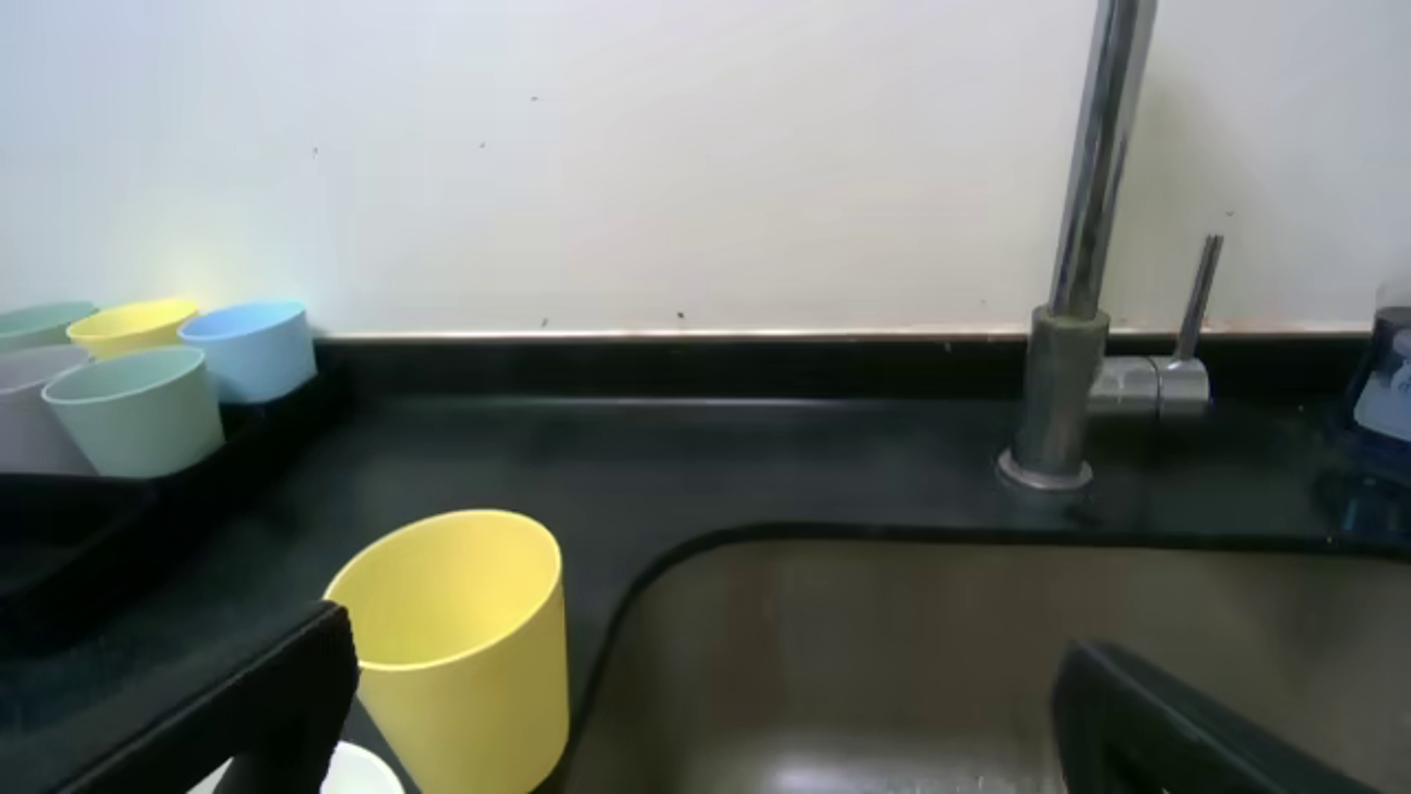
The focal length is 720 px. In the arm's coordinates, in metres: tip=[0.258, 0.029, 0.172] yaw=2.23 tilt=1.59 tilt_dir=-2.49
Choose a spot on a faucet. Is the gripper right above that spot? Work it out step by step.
Faucet: pixel (1081, 382)
Spot straight below the gripper: below the picture
Offset right in the picture ≈ 0.180 m
Offset up in the picture ≈ 0.262 m
Picture right, in the arm's axes = (cos(yaw), sin(yaw)) = (cos(2.23), sin(2.23)) = (-0.612, 0.790)
Picture up, in the arm's axes = (-sin(yaw), cos(yaw)) = (-0.790, -0.612)
Move = offset right * picture right + offset up * picture up = 0.180 * (-0.612, 0.790) + 0.262 * (-0.790, -0.612) = (-0.317, -0.018) m
Goal = tip + move = (0.258, 0.029) + (-0.317, -0.018) = (-0.059, 0.011) m
Distance to move = sqrt((-0.317)^2 + (-0.018)^2) = 0.318 m
Lined up (within 0.02 m)? 0.318 >= 0.02, so no
